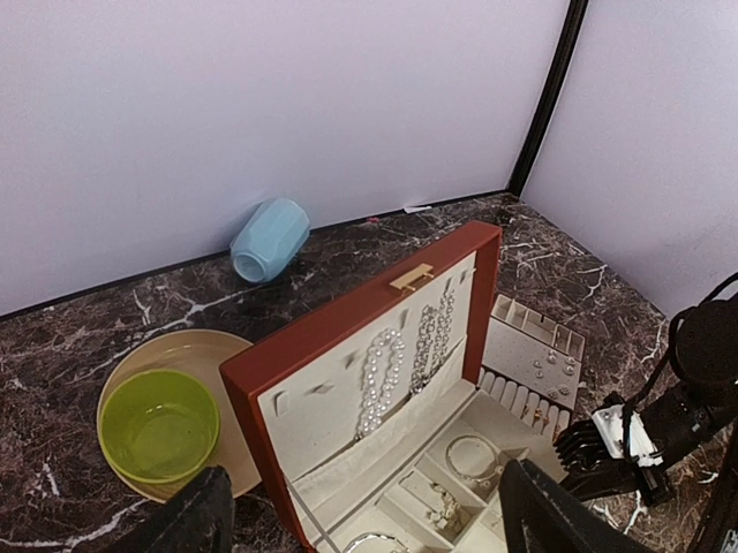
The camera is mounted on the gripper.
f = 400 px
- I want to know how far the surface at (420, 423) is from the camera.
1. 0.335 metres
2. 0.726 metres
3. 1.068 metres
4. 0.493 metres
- 1
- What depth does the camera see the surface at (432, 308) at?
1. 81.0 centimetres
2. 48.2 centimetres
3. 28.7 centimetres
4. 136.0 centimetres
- 3
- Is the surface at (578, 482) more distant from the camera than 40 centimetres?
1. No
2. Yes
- 1
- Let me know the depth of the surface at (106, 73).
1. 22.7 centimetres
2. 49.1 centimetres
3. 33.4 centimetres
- 3
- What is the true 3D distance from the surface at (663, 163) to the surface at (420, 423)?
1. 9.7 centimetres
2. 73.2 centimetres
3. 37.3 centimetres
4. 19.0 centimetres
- 2
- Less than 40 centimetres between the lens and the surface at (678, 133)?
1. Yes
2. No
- 2
